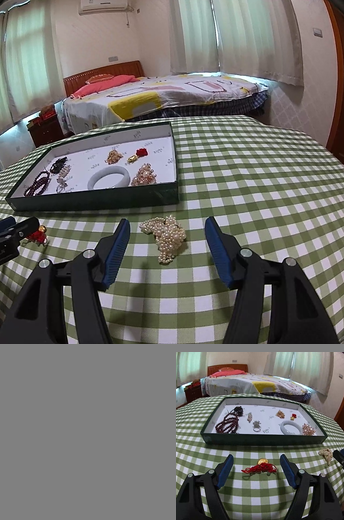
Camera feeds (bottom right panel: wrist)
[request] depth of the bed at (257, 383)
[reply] Approx. 446 millimetres
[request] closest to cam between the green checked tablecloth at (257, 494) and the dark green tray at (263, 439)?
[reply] The green checked tablecloth
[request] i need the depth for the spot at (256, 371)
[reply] Approx. 1884 millimetres
